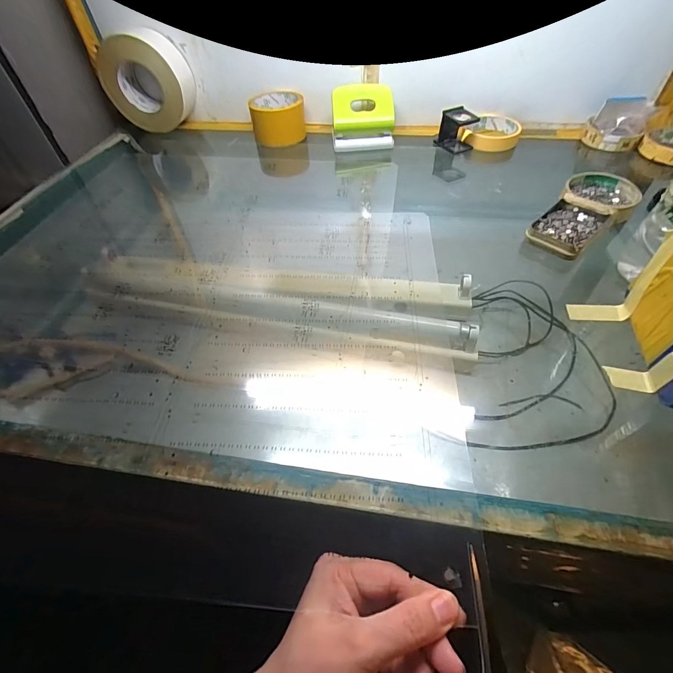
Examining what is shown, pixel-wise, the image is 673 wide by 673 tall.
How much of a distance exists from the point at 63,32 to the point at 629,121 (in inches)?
41.41

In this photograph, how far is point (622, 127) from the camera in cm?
55.9

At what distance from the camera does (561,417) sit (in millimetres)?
460

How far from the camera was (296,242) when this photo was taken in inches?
17.05

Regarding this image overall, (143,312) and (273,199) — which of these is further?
(273,199)

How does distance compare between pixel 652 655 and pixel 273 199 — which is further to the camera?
pixel 652 655

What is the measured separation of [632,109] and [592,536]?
2.153ft

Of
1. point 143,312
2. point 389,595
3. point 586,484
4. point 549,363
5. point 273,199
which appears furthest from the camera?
point 273,199

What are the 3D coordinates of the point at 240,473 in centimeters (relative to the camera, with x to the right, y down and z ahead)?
(-7.1, 10.2, 26.5)

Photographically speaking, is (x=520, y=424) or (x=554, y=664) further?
(x=554, y=664)

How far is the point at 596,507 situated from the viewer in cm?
39.1

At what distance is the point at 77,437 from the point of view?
0.284 m

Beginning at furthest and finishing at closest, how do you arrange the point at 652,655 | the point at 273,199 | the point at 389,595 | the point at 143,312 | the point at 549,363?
the point at 652,655 → the point at 273,199 → the point at 549,363 → the point at 143,312 → the point at 389,595

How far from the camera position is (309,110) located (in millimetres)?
644

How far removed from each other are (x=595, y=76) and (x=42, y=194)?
0.909m

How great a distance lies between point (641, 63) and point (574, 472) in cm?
62.8

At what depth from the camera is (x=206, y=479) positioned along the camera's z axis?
263 millimetres

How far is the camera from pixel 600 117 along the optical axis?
0.567 metres

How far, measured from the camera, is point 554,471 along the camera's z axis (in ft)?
1.348

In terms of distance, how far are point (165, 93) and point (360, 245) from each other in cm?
49.5

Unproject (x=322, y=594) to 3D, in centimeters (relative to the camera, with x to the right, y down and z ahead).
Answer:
(-0.8, 15.3, 21.2)

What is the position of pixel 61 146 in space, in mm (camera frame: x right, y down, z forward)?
(-657, -454, 851)

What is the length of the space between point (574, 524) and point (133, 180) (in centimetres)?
86.3
